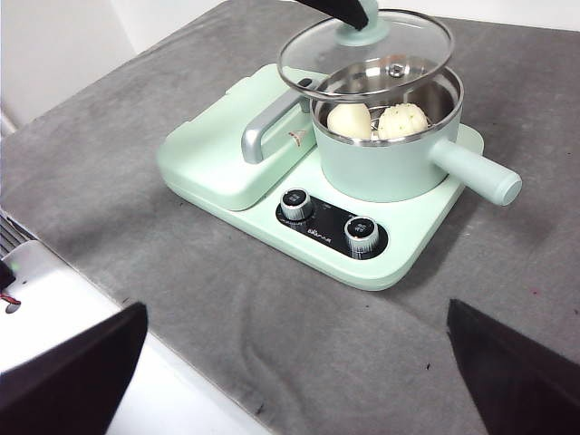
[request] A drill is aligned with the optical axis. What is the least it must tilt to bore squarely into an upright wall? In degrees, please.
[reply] 47
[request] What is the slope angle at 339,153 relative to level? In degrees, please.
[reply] 90
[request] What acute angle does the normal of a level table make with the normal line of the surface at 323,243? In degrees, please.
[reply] 6
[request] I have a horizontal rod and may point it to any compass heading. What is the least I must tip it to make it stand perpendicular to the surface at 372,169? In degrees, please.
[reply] 0
